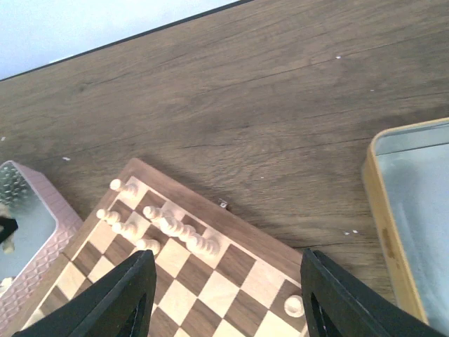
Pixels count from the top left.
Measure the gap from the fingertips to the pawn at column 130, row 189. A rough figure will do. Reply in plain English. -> The Euclidean distance from the gripper fingertips to the pawn at column 130, row 189 is 0.25 meters.
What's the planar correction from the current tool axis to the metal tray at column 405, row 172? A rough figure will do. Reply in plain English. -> The sideways and vertical offset from the gripper's axis to the metal tray at column 405, row 172 is 0.18 meters to the right and 0.05 meters down.
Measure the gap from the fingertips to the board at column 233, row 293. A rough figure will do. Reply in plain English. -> The Euclidean distance from the gripper fingertips to the board at column 233, row 293 is 0.18 meters.
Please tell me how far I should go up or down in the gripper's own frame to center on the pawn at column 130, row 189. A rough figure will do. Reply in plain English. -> In the tool frame, the vertical correction needed to align with the pawn at column 130, row 189 is 0.09 meters down.
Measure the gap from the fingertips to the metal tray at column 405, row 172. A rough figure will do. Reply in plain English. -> The Euclidean distance from the gripper fingertips to the metal tray at column 405, row 172 is 0.25 meters.
